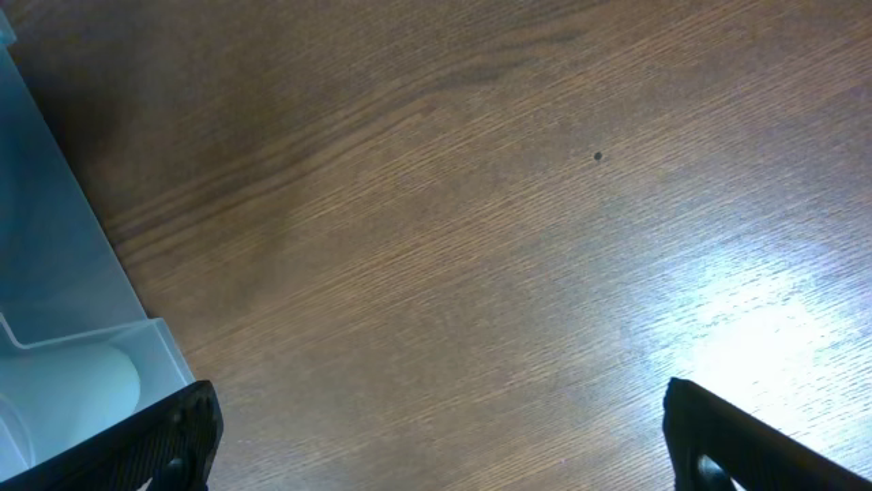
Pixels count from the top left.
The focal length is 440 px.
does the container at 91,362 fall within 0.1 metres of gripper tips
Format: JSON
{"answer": false}
